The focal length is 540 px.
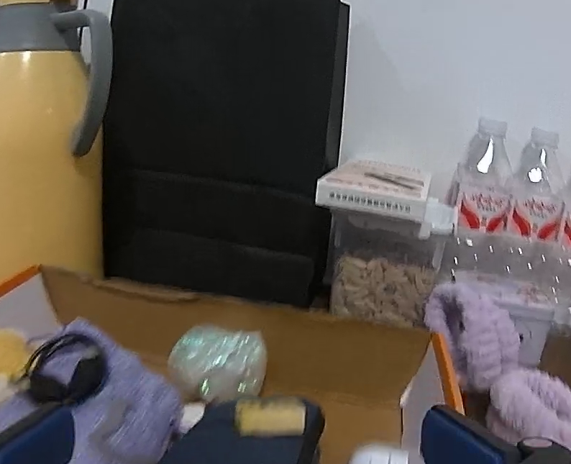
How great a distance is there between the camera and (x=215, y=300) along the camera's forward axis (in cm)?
39.2

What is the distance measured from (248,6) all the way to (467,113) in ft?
0.871

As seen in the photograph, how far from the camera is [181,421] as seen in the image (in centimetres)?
30.8

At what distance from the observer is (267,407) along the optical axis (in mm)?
248

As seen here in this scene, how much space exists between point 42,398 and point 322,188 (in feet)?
0.963

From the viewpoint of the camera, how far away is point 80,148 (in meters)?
0.428

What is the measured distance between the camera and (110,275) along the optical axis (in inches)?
23.16

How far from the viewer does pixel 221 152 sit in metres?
0.533

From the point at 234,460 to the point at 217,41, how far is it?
41.7 centimetres

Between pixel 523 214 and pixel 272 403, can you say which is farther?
pixel 523 214

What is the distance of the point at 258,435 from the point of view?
0.778 ft

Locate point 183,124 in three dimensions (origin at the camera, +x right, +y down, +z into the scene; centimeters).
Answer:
(-10.4, -11.2, 53.9)

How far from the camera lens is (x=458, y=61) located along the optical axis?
0.559 meters

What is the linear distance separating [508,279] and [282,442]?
39.8cm

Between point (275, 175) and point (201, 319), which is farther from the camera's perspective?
point (275, 175)

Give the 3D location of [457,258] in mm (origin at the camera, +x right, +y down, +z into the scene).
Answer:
(185, 26, 555)

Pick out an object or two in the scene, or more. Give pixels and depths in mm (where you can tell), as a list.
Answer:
- black cable coil (66, 371)
- lilac knitted cloth (116, 421): 260 mm
- small yellow block (269, 416): 243 mm
- iridescent wrapped ball (221, 353): 342 mm

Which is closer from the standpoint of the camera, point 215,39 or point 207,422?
point 207,422
